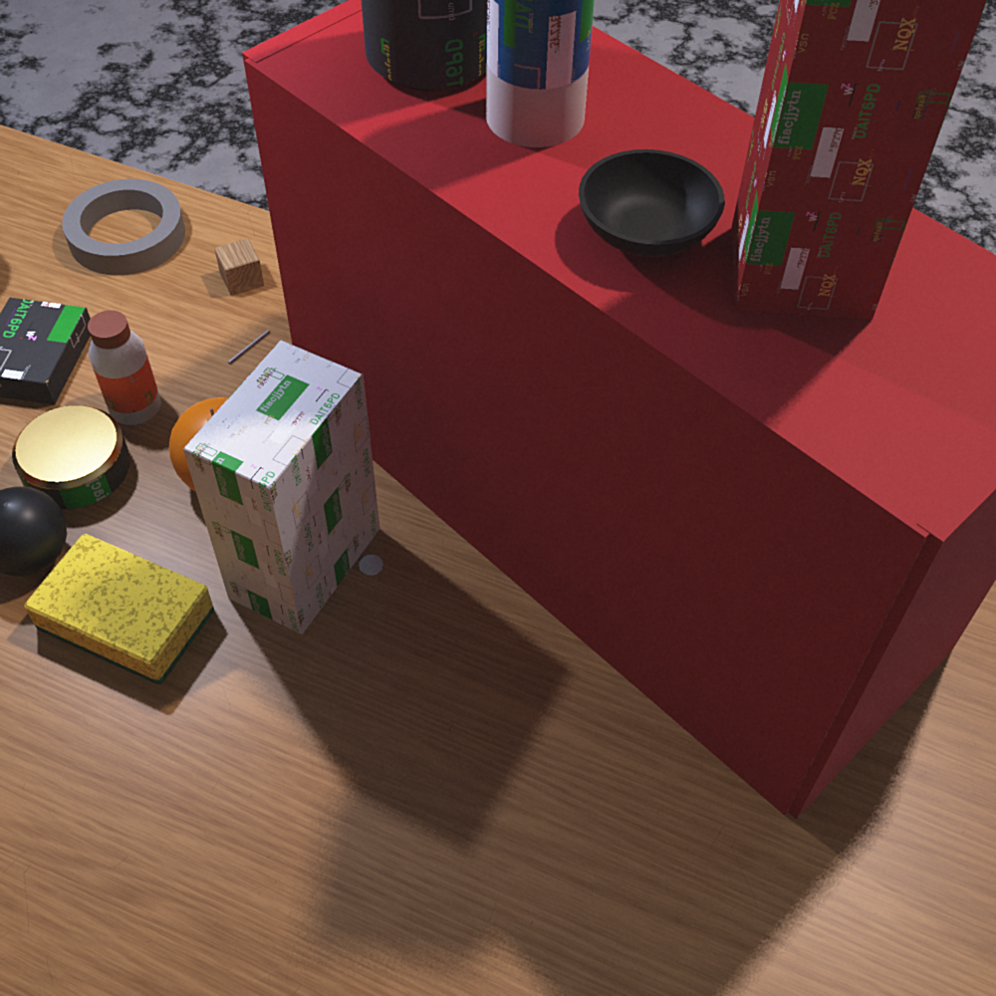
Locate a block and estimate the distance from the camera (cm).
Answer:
[239,266], 109.2 cm

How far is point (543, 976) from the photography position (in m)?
0.76

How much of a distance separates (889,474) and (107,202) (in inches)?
33.48

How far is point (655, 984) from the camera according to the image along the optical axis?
29.75 inches

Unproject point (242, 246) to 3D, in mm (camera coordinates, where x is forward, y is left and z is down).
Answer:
(1106, 230, -227)

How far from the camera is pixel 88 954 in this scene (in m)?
0.76

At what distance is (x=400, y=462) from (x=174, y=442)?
173mm

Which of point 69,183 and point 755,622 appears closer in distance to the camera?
point 755,622

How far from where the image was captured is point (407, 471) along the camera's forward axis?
96.1cm

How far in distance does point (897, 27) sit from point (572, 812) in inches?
20.64

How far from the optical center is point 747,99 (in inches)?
93.34

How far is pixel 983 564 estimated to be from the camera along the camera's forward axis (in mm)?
724

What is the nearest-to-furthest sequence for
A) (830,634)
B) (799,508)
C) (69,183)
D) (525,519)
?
(799,508) → (830,634) → (525,519) → (69,183)

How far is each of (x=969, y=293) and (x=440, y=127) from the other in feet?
1.05

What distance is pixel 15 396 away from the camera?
1.03m

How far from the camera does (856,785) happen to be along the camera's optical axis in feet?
2.74

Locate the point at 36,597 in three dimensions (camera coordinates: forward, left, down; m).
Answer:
(0.879, 0.331, 0.071)

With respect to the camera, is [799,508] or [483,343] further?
[483,343]
